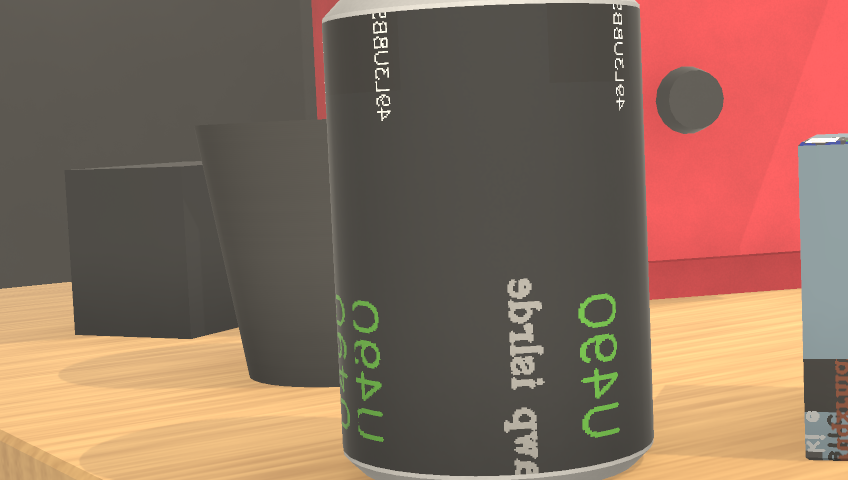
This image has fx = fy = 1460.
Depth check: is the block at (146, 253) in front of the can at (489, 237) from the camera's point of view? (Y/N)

N

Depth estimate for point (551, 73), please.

I'd estimate 30.9 cm.

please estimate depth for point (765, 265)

Roughly 64.8 cm from the viewpoint.

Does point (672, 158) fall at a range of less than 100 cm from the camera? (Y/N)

Y

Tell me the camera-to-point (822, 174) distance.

The camera is 32.8 cm from point (822, 174).

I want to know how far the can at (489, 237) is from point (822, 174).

Close to 7.9 cm.

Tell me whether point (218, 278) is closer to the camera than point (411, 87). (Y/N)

N

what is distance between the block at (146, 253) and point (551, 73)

I get 31.1 cm.

